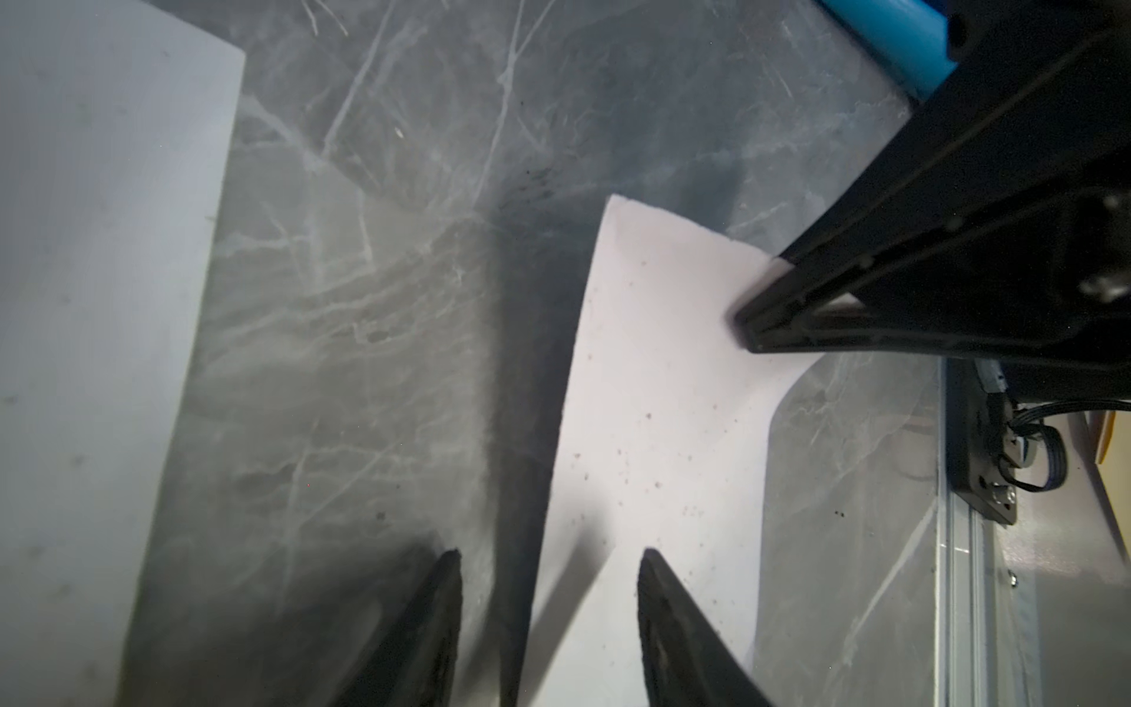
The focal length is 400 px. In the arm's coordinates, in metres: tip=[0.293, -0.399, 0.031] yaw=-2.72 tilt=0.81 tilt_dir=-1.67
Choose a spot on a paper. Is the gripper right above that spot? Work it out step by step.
Paper: pixel (673, 401)
Going straight down, the gripper lands at: (529, 555)
Offset right in the picture ≈ 0.049 m
Offset up in the picture ≈ 0.039 m
Picture right, in the arm's axes = (cos(yaw), sin(yaw)) = (cos(-2.72), sin(-2.72)) = (-0.912, -0.409)
Picture up, in the arm's axes = (-sin(yaw), cos(yaw)) = (0.409, -0.912)
Move = offset right · picture right + offset up · picture up = 0.049 · (-0.912, -0.409) + 0.039 · (0.409, -0.912) = (-0.029, -0.056) m
Target = tip + move = (0.293, -0.399) + (-0.029, -0.056) = (0.264, -0.455) m
Distance to move = √((-0.029)² + (-0.056)²) = 0.063 m
Lined up (within 0.02 m)? 0.063 ≥ 0.02, so no
